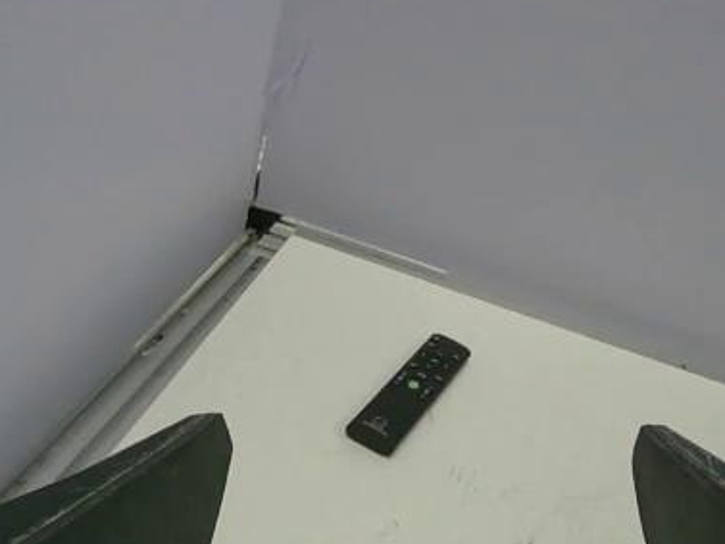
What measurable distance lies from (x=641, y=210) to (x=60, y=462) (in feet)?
1.72

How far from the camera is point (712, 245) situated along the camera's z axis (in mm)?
677

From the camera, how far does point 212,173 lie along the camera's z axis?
27.15 inches

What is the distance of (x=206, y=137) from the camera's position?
658 millimetres

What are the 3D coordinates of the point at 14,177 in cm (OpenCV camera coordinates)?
(-18.2, -4.8, 42.9)

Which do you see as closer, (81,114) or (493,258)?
(81,114)

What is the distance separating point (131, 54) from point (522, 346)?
15.79 inches

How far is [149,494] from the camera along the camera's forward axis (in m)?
0.11

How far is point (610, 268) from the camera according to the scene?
28.60 inches

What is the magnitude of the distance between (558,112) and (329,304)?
0.27 metres

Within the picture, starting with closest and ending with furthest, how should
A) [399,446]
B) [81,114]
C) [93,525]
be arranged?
[93,525], [81,114], [399,446]

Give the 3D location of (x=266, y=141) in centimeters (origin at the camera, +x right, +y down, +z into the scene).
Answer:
(-9.3, -12.8, 78.7)

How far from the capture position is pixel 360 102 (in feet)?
2.39

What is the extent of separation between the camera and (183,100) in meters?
0.59

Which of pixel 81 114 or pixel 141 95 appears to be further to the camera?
pixel 141 95

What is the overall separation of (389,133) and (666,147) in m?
0.26

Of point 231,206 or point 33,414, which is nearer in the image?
point 33,414

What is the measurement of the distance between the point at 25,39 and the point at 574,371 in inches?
19.40

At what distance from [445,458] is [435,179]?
0.970 feet

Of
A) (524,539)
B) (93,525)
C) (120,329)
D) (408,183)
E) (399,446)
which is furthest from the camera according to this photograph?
(408,183)

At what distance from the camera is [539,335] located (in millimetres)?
713

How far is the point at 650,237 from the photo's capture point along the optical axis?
0.69m

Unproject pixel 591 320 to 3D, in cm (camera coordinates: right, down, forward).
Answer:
(23.7, 4.9, 76.2)
